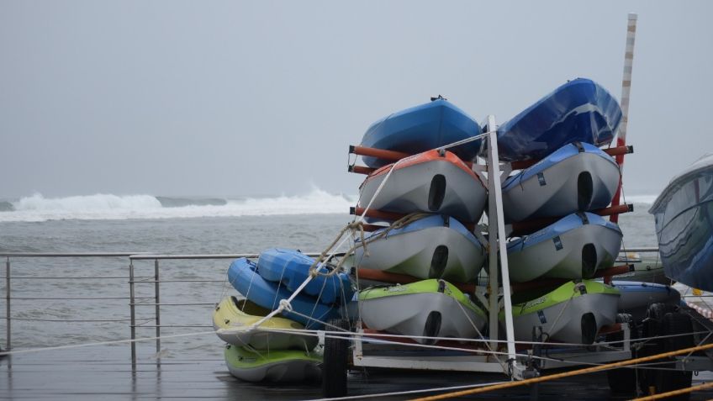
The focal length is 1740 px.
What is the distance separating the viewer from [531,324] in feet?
37.9

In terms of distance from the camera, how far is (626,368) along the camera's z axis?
1170 centimetres

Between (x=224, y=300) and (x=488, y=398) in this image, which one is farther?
(x=224, y=300)

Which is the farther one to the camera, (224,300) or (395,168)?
(224,300)

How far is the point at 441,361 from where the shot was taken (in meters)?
11.2

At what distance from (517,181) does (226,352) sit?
2.67m

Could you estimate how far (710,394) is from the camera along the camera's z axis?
11.4 m

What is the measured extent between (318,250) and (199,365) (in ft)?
123

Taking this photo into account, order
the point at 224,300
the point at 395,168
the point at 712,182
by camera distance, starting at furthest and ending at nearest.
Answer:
the point at 224,300 → the point at 395,168 → the point at 712,182

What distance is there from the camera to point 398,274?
12.3 m

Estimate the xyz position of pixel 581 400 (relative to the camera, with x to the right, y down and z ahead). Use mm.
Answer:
(1486, 1322, 11492)

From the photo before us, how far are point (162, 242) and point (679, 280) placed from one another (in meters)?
45.7

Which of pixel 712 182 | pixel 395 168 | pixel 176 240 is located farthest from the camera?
pixel 176 240

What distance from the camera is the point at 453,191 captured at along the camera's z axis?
12.0m

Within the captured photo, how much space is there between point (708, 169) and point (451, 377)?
12.0ft

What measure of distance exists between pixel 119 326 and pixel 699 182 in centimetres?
1318

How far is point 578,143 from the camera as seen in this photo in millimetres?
12141

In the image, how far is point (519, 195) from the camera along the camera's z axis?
12859mm

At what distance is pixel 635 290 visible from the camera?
13.9 m

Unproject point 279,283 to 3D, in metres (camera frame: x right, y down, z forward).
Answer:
(-0.57, 0.62, 12.89)

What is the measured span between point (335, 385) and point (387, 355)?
1.01 m

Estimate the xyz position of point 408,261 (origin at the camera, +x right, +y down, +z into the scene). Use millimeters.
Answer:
(353, 413, 11883)
